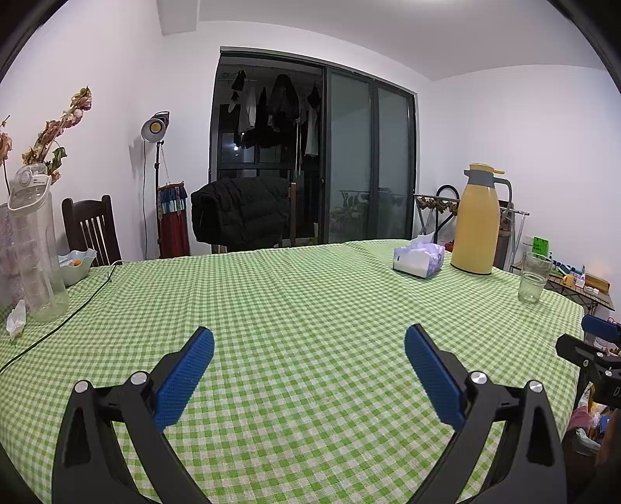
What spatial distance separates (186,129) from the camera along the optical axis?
1.452 metres

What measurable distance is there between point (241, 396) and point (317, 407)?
0.239ft

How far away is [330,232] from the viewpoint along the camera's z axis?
2359 mm

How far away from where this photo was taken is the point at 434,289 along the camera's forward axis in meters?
0.444

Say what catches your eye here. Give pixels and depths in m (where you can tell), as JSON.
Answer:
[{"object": "dark wooden chair", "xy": [91, 229]}, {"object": "green checked tablecloth", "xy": [294, 294], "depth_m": 0.425}, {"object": "clear plastic bottle", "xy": [35, 248]}, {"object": "pale blue bowl", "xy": [76, 264]}, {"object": "dark cable", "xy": [70, 317]}]

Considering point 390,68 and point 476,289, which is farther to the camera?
point 390,68

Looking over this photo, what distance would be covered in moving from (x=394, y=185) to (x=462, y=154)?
39.23 inches

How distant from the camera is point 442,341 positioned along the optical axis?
0.901 feet

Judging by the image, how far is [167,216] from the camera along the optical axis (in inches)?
55.06

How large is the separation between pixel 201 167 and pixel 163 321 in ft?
5.466

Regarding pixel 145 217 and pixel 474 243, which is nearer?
pixel 474 243

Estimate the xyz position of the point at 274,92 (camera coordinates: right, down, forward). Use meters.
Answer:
(-0.389, -1.951, 2.223)

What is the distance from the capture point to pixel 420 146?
2.430 m

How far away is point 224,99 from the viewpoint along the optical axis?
2.600 meters

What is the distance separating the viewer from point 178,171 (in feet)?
4.906

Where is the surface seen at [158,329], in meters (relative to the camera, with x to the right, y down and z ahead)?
(-0.215, 0.098, 0.284)

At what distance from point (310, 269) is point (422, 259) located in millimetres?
263
